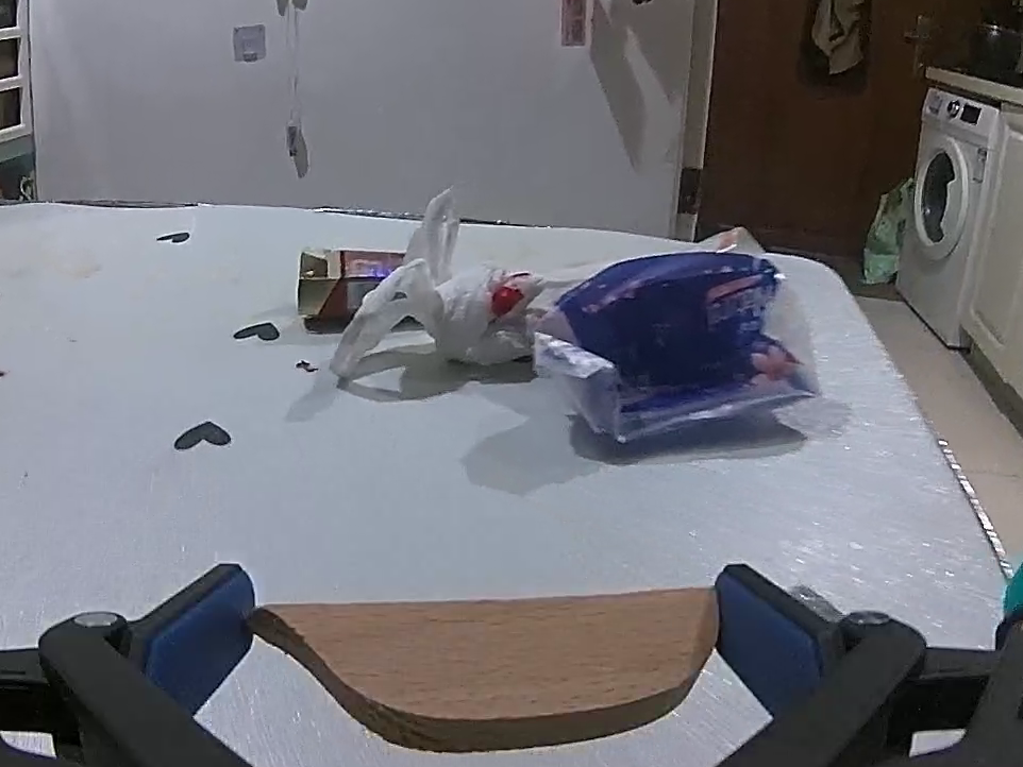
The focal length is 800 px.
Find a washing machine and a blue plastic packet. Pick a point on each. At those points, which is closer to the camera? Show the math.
Washing machine: pixel (960, 126), depth: about 224.2 cm
Blue plastic packet: pixel (665, 342), depth: about 36.6 cm
Compare the depths: 36.6 < 224.2
Closer to the camera: blue plastic packet
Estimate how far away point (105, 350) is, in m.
0.424
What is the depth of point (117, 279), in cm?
52.5
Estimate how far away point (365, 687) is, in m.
0.127
